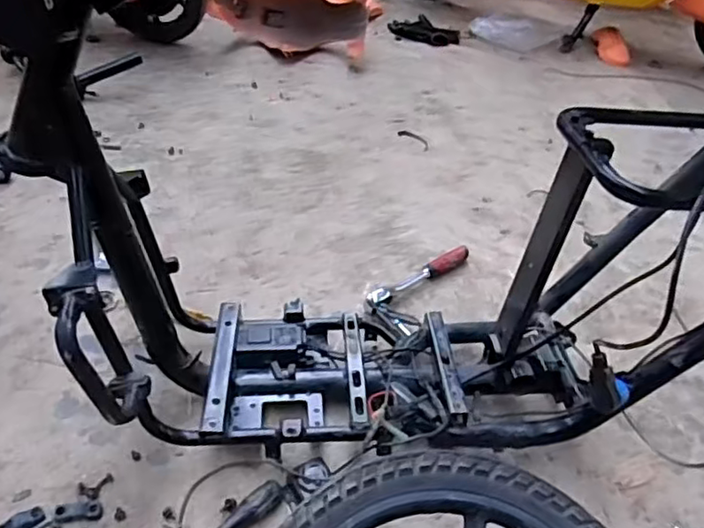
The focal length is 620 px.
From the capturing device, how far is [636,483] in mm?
826

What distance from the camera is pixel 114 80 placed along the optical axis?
5.013 feet

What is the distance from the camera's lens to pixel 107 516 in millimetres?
714

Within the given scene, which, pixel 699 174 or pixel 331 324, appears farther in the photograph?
pixel 331 324

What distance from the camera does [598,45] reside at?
1982mm

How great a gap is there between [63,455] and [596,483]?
0.675 metres

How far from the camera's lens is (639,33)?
211.4 cm

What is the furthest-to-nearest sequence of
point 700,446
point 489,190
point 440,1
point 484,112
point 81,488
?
point 440,1 → point 484,112 → point 489,190 → point 700,446 → point 81,488

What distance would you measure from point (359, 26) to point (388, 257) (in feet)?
3.029

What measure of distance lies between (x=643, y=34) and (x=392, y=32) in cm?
87.4

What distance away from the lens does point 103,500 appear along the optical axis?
72.7cm

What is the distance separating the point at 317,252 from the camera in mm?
1112

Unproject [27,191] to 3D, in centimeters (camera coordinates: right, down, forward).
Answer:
(-61.2, -13.7, 116.8)

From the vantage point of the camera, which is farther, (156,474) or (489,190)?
(489,190)

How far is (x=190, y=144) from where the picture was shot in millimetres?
1375

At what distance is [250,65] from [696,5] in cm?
129.2

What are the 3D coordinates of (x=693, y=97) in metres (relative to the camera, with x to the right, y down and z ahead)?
(0.975, -0.475, 1.778)

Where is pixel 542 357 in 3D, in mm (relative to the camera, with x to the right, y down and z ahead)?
(251, 123, 826)

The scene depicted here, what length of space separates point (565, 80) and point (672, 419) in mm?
1180

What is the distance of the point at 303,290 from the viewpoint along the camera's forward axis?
3.385 feet

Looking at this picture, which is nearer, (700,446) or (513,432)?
(513,432)

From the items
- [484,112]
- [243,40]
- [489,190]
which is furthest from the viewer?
[243,40]

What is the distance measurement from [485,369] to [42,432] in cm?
58.6
